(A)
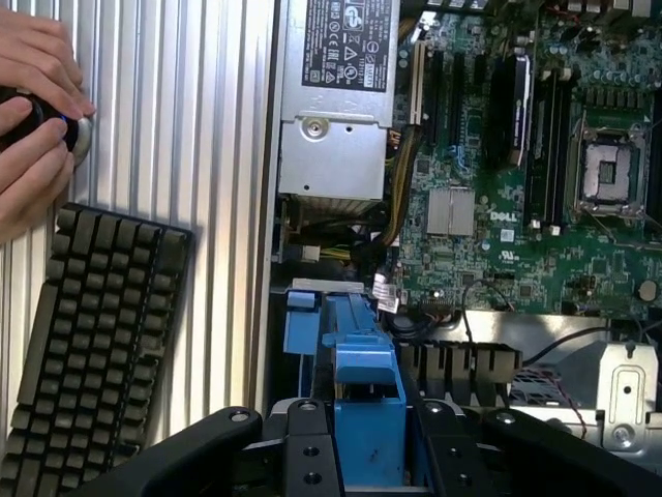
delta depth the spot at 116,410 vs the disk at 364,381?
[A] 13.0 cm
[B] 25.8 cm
[B]
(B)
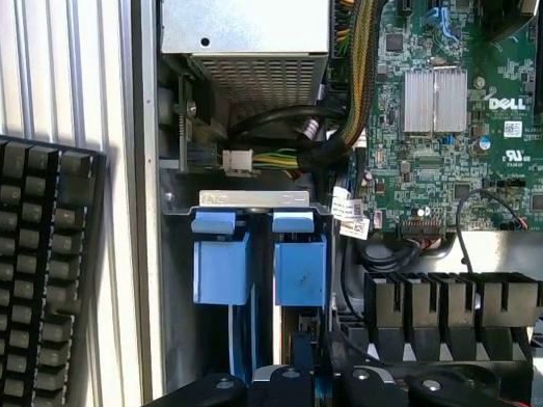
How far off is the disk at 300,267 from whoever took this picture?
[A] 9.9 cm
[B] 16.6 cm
[B]
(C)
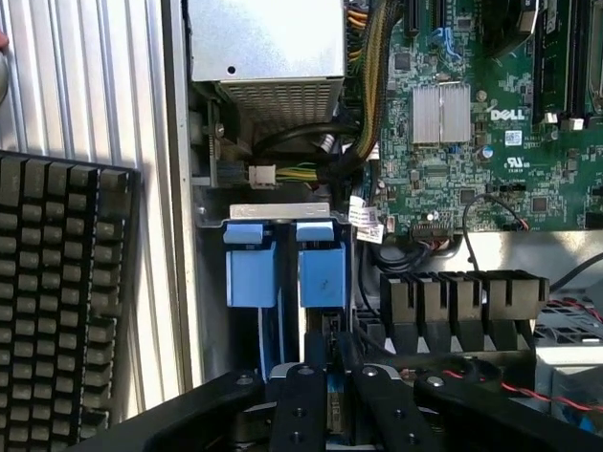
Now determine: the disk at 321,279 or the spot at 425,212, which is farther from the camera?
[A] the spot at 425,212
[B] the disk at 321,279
[A]
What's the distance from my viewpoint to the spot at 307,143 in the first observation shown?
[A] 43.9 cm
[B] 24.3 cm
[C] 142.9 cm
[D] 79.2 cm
[B]
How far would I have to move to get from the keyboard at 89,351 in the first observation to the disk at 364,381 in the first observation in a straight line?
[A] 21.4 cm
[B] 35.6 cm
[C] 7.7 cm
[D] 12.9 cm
[B]
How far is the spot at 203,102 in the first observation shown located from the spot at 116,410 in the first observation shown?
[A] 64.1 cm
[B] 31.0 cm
[B]
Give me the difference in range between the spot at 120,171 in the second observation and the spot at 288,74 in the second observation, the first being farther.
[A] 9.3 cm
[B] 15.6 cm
[B]
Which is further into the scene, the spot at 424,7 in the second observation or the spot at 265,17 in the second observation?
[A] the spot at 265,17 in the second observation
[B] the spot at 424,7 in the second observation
[B]
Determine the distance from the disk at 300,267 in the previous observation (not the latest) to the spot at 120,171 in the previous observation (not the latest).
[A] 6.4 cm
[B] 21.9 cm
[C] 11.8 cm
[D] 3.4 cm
[B]
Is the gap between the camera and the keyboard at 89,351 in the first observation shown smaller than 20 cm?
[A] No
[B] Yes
[A]
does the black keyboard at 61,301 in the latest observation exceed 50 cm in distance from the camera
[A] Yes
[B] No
[B]
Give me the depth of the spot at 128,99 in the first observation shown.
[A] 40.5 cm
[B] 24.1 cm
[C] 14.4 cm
[A]
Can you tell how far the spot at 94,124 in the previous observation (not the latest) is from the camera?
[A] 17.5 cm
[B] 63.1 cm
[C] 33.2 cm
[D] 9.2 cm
[C]
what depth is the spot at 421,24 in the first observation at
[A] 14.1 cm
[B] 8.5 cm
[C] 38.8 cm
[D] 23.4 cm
[C]
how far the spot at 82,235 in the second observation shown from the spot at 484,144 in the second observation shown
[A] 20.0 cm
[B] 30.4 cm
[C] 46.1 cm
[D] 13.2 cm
[B]
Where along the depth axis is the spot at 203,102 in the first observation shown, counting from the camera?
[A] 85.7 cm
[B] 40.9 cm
[B]
